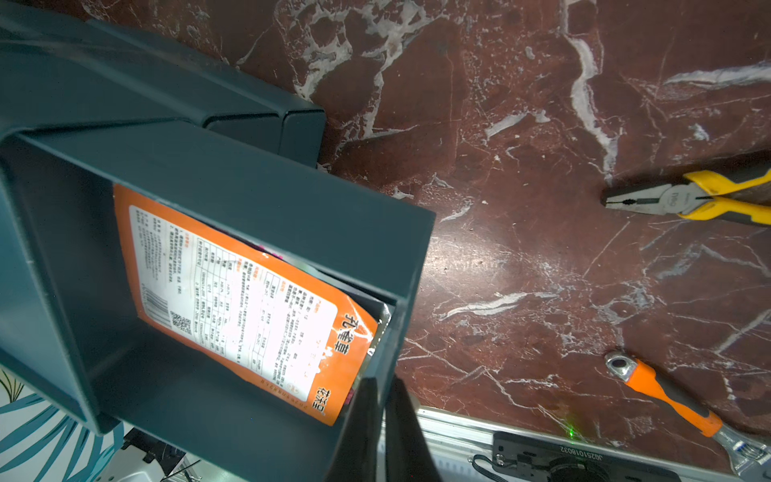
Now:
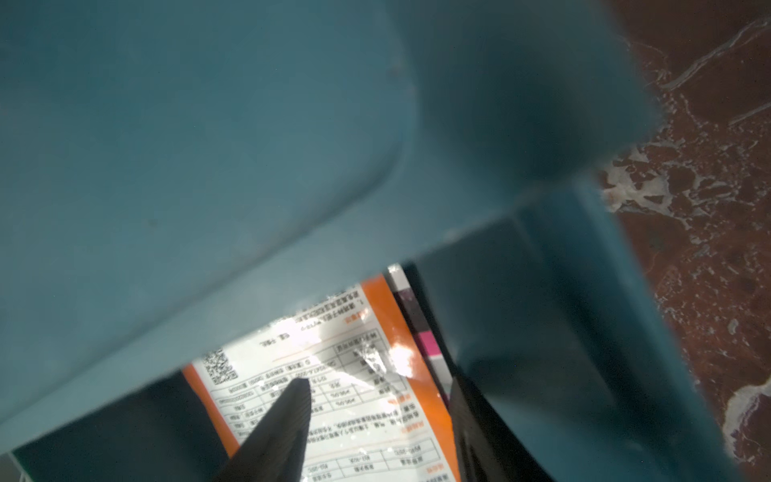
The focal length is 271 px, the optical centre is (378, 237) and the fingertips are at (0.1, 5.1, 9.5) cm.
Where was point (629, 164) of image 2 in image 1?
[383, 12]
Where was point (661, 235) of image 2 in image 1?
[439, 38]
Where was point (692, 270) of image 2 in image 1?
[475, 42]
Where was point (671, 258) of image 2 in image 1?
[457, 46]
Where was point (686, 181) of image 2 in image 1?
out of view
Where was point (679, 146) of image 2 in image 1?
out of view
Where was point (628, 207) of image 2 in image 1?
[407, 40]
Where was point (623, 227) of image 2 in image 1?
[414, 58]
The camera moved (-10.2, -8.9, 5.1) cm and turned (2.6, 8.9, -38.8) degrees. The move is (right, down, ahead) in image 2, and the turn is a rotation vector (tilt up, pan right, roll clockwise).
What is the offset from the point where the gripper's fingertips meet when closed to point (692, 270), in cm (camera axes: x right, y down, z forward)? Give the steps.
In image 1: (475, 42)
Lens distortion: small
With the camera's turn undone = (475, 42) rotated by (-2.6, -8.9, 38.8) degrees = (517, 152)
Shift in x = 517 - 692 = -175 px
Pixels from centre = 517 - 378 = 139 px
Depth = (focal length * move right - pixels from centre * move ahead) / shift = (271 * (-10.2) - 139 * 5.1) / (-175) = (-2764.2 - 708.9) / (-175) = -3473.1 / (-175) = 19.8 cm
Right of the camera = (x - centre x) * depth / focal length = (692 - 378) * 19.8 / 271 = 22.9 cm
Down from the camera = (y - centre y) * depth / focal length = (270 - 237) * 19.8 / 271 = 2.4 cm
From the fingertips = (right, down, depth) - fingertips = (22.9, 2.4, 19.8) - (0.1, 5.1, 9.5) = (22.8, -2.7, 10.3) cm
Would closing now pinch that exact spot? no
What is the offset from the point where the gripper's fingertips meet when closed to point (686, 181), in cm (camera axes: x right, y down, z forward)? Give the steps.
In image 1: out of view, so can't triangulate
Depth by eye: about 18.3 cm
Right of the camera: about 20.9 cm
Down from the camera: about -3.5 cm
From the fingertips = (right, down, depth) - fingertips = (20.9, -3.5, 18.3) - (0.1, 5.1, 9.5) = (20.8, -8.6, 8.8) cm
Would closing now pinch that exact spot? no
